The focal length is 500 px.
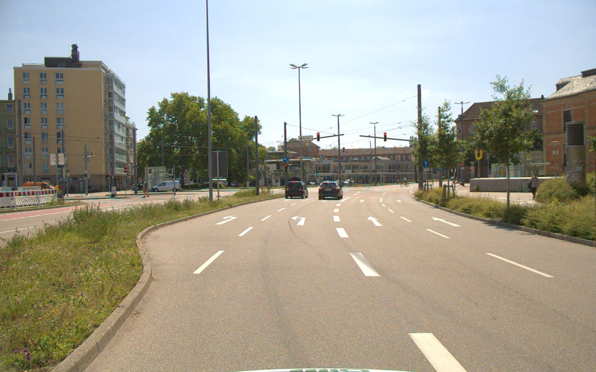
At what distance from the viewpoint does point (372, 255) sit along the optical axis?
10829 mm

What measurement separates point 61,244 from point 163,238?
261cm

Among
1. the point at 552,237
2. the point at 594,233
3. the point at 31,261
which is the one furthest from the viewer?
the point at 552,237

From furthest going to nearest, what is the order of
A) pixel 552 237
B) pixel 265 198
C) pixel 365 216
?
1. pixel 265 198
2. pixel 365 216
3. pixel 552 237

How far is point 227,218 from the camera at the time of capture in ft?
70.4

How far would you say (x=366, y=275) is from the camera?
8.41 m

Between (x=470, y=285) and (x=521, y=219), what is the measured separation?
11.4 meters

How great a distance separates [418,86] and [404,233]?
126ft

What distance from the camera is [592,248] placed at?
11920 millimetres

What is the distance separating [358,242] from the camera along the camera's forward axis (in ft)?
42.9

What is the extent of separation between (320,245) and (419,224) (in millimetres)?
7402

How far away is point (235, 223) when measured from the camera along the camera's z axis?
19.1 meters

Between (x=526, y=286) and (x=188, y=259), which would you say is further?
(x=188, y=259)

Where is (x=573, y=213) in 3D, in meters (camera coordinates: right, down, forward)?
(7.52, 0.81, 13.96)

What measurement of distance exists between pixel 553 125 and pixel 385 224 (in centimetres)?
5620

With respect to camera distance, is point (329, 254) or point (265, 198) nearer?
point (329, 254)

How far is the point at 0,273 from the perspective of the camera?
680cm

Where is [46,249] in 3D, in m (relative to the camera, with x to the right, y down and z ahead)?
(-5.22, 1.30, 10.22)

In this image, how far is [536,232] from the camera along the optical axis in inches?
615

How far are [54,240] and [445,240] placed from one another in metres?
10.3

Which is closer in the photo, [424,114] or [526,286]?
[526,286]

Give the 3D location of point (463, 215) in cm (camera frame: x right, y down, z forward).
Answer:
(760, 146, 2374)

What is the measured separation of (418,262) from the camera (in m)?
9.79
